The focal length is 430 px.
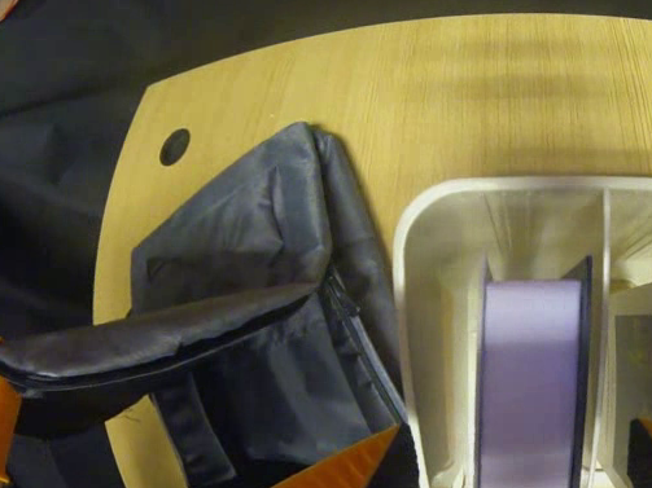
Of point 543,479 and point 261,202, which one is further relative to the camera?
point 261,202

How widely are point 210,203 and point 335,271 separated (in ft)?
0.536

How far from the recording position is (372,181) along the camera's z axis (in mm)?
385

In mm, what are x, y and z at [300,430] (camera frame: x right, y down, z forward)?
(-39, 192, 359)

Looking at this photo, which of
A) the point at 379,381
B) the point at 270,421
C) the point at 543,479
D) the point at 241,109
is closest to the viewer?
the point at 543,479

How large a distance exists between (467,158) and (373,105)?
12.4 cm

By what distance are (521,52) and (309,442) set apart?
1.577ft

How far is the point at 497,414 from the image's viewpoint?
9.5cm

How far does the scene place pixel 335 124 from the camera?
42.2 cm

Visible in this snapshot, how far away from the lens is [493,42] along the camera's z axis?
1.209 feet

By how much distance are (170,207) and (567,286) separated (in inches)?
19.28

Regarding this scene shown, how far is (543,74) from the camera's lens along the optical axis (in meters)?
0.336

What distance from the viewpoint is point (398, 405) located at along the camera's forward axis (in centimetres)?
28.1

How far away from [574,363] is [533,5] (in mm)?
434

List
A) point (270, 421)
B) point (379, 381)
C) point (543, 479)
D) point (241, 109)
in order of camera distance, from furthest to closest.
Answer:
point (241, 109), point (270, 421), point (379, 381), point (543, 479)

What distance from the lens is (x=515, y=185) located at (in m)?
0.151

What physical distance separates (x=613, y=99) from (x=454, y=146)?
6.51 inches

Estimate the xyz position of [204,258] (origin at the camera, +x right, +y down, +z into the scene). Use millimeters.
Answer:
(-122, 13, 397)

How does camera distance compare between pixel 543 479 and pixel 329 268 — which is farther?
pixel 329 268

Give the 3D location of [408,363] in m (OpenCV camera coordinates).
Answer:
(0.035, 0.061, 0.179)

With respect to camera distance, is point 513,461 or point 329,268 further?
point 329,268

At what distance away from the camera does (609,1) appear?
0.286 m

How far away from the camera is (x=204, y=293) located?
388 mm
